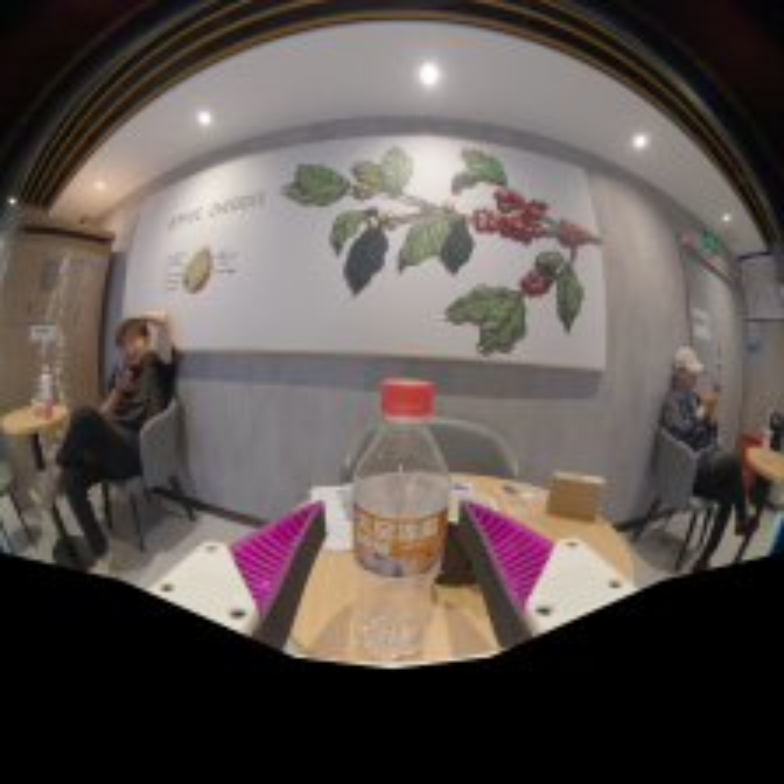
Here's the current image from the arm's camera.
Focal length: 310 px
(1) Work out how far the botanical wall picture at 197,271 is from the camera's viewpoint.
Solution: 53.8 in
